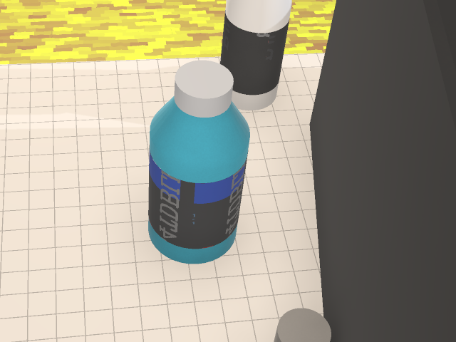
I'm trying to figure out how much farther back point (255,30) is than the bottle located at (197,166). Any idea?
Answer: 10.6 cm
What is the distance between the camera and point (408,45)?
Answer: 31.8 cm
How far away does point (323,318) sit from the point where this was shot?
Answer: 42.4 cm
